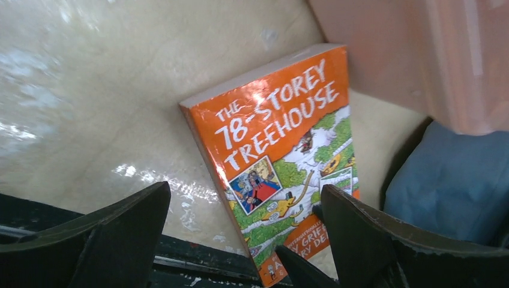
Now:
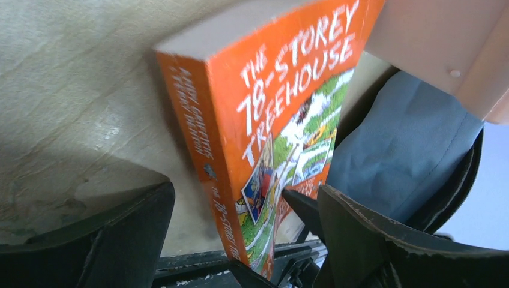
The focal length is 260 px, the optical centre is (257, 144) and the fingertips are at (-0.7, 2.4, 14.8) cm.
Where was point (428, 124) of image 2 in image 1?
[476, 149]
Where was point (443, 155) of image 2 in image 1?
[500, 177]
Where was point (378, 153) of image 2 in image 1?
[431, 181]
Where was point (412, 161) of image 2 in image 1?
[467, 186]
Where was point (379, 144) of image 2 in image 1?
[430, 172]
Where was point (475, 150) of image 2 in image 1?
out of view
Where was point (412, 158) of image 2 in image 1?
[466, 182]
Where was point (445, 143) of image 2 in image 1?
[498, 166]
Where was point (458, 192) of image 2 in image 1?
out of view
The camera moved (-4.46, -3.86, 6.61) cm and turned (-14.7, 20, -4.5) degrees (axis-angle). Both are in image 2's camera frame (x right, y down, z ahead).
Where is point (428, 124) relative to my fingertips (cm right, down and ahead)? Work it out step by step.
In image 1: (476, 149)
Lens distortion: small
With the camera's turn undone = (476, 149) rotated by (14.7, -20, 4.5) degrees = (356, 97)
Shift in x = 356 − 428 = -72 px
Pixels from centre = 356 − 257 = 99 px
Depth = (focal length × move right − pixels from centre × move ahead) / shift = (260 × (-4.46) − 99 × 6.61) / (-72) = (-1159.6 − 654.39) / (-72) = -1813.99 / (-72) = 25.2 cm
Right of the camera ≈ 16.8 cm
Down from the camera ≈ -2.0 cm
Offset = (right, down, depth) − fingertips = (16.8, -2.0, 25.2) − (-0.7, 2.4, 14.8) = (17.5, -4.4, 10.4) cm
Would the fingertips close on that exact spot? no
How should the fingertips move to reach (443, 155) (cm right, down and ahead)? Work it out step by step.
In image 1: (500, 177)
Lens distortion: small
With the camera's turn undone = (500, 177) rotated by (14.7, -20, 4.5) degrees = (367, 121)
Shift in x = 367 − 443 = -76 px
Pixels from centre = 367 − 257 = 110 px
Depth = (focal length × move right − pixels from centre × move ahead) / shift = (260 × (-4.46) − 110 × 6.61) / (-76) = (-1159.6 − 727.1) / (-76) = -1886.7 / (-76) = 24.8 cm
Right of the camera ≈ 17.9 cm
Down from the camera ≈ 1.0 cm
Offset = (right, down, depth) − fingertips = (17.9, 1.0, 24.8) − (-0.7, 2.4, 14.8) = (18.6, -1.4, 10.0) cm
Would the fingertips close on that exact spot? no
